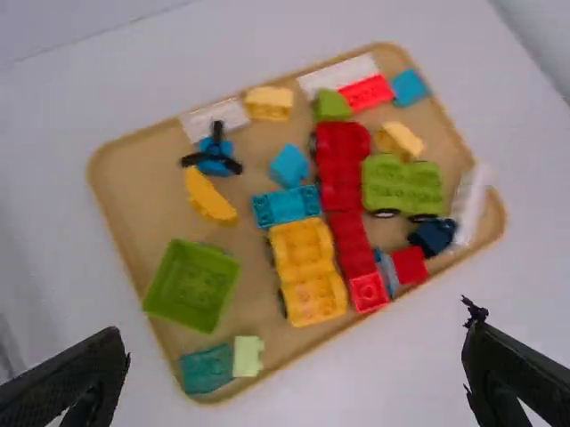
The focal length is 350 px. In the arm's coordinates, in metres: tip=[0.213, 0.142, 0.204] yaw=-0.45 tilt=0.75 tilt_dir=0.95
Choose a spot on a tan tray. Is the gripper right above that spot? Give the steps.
Tan tray: pixel (134, 173)
Spot straight below the gripper: (254, 325)
Offset right in the picture ≈ -0.122 m
Offset up in the picture ≈ 0.144 m
Picture right, in the arm's axes = (cos(yaw), sin(yaw)) = (cos(-0.45), sin(-0.45)) = (0.900, -0.435)
Picture up, in the arm's axes = (-sin(yaw), cos(yaw)) = (0.435, 0.900)
Move = offset right × picture right + offset up × picture up = -0.122 × (0.900, -0.435) + 0.144 × (0.435, 0.900) = (-0.047, 0.183) m
Goal = tip + move = (0.213, 0.142) + (-0.047, 0.183) = (0.166, 0.325) m
Length of the move = √((-0.047)² + 0.183²) = 0.189 m
Lined up (within 0.02 m)? 0.189 ≥ 0.02, so no
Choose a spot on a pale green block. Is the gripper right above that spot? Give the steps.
Pale green block: pixel (248, 347)
Spot straight below the gripper: (254, 325)
Offset right in the picture ≈ -0.006 m
Offset up in the picture ≈ -0.017 m
Picture right, in the arm's axes = (cos(yaw), sin(yaw)) = (cos(-0.45), sin(-0.45)) = (0.900, -0.435)
Picture up, in the arm's axes = (-sin(yaw), cos(yaw)) = (0.435, 0.900)
Move = offset right × picture right + offset up × picture up = -0.006 × (0.900, -0.435) + (-0.017) × (0.435, 0.900) = (-0.013, -0.013) m
Goal = tip + move = (0.213, 0.142) + (-0.013, -0.013) = (0.200, 0.129) m
Length of the move = √((-0.013)² + (-0.013)²) = 0.018 m
Lined up (within 0.02 m)? 0.018 < 0.02, so yes
